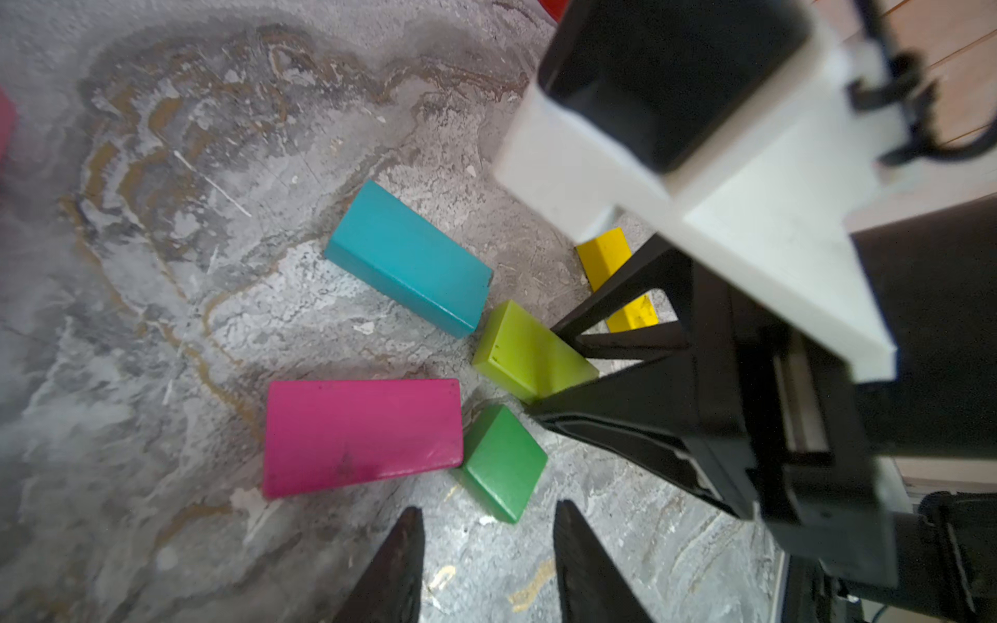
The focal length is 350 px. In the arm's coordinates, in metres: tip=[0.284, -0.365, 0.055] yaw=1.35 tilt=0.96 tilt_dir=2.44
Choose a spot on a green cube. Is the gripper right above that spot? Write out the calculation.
Green cube: pixel (500, 472)
Going straight down, the gripper lands at: (430, 501)
Gap right in the picture ≈ 0.021 m
Gap up in the picture ≈ 0.009 m
Picture right, in the arm's axes = (cos(yaw), sin(yaw)) = (cos(1.35), sin(1.35)) = (0.219, 0.976)
Picture up, in the arm's axes = (-sin(yaw), cos(yaw)) = (-0.976, 0.219)
Move = gap right × picture right + gap up × picture up = 0.021 × (0.219, 0.976) + 0.009 × (-0.976, 0.219) = (-0.004, 0.022) m
Goal = tip + move = (0.284, -0.365) + (-0.004, 0.022) = (0.280, -0.343) m
Length of the move = √((-0.004)² + 0.022²) = 0.022 m
Lined up (within 0.02 m)? 0.022 ≥ 0.02, so no
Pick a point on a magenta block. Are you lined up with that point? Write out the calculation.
Magenta block: pixel (348, 431)
Going straight down, the gripper lands at: (430, 501)
Gap right in the picture ≈ -0.035 m
Gap up in the picture ≈ 0.021 m
Picture right, in the arm's axes = (cos(yaw), sin(yaw)) = (cos(1.35), sin(1.35)) = (0.219, 0.976)
Picture up, in the arm's axes = (-sin(yaw), cos(yaw)) = (-0.976, 0.219)
Move = gap right × picture right + gap up × picture up = -0.035 × (0.219, 0.976) + 0.021 × (-0.976, 0.219) = (-0.028, -0.030) m
Goal = tip + move = (0.284, -0.365) + (-0.028, -0.030) = (0.256, -0.395) m
Length of the move = √((-0.028)² + (-0.030)²) = 0.041 m
Lined up (within 0.02 m)? 0.041 ≥ 0.02, so no
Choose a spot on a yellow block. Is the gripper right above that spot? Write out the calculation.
Yellow block: pixel (604, 260)
Going straight down, the gripper lands at: (430, 501)
Gap right in the picture ≈ 0.089 m
Gap up in the picture ≈ 0.109 m
Picture right, in the arm's axes = (cos(yaw), sin(yaw)) = (cos(1.35), sin(1.35)) = (0.219, 0.976)
Picture up, in the arm's axes = (-sin(yaw), cos(yaw)) = (-0.976, 0.219)
Move = gap right × picture right + gap up × picture up = 0.089 × (0.219, 0.976) + 0.109 × (-0.976, 0.219) = (-0.087, 0.111) m
Goal = tip + move = (0.284, -0.365) + (-0.087, 0.111) = (0.197, -0.254) m
Length of the move = √((-0.087)² + 0.111²) = 0.141 m
Lined up (within 0.02 m)? 0.141 ≥ 0.02, so no
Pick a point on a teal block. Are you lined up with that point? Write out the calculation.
Teal block: pixel (386, 245)
Going straight down, the gripper lands at: (430, 501)
Gap right in the picture ≈ -0.030 m
Gap up in the picture ≈ 0.080 m
Picture right, in the arm's axes = (cos(yaw), sin(yaw)) = (cos(1.35), sin(1.35)) = (0.219, 0.976)
Picture up, in the arm's axes = (-sin(yaw), cos(yaw)) = (-0.976, 0.219)
Move = gap right × picture right + gap up × picture up = -0.030 × (0.219, 0.976) + 0.080 × (-0.976, 0.219) = (-0.085, -0.012) m
Goal = tip + move = (0.284, -0.365) + (-0.085, -0.012) = (0.199, -0.377) m
Length of the move = √((-0.085)² + (-0.012)²) = 0.086 m
Lined up (within 0.02 m)? 0.086 ≥ 0.02, so no
